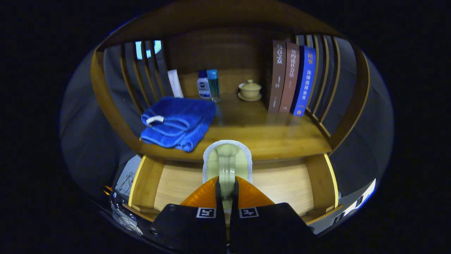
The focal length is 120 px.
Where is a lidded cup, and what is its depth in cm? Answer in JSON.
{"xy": [249, 90], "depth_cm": 35.6}
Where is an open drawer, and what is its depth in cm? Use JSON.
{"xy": [282, 183], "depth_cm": 27.1}
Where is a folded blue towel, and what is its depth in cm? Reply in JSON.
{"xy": [178, 121], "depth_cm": 24.8}
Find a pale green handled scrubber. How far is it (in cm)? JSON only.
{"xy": [228, 160], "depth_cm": 13.4}
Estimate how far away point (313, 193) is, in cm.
22.0
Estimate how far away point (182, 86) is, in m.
0.449
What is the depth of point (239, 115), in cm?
34.1
